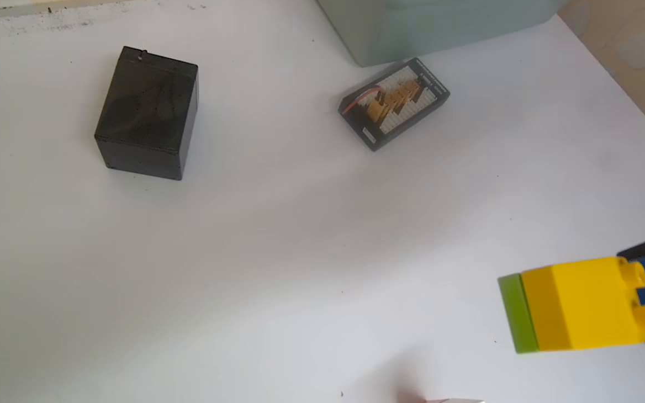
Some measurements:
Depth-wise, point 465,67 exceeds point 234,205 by 20.0 cm.
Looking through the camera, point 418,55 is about 53.7 cm away.
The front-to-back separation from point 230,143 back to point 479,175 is 7.7 cm.
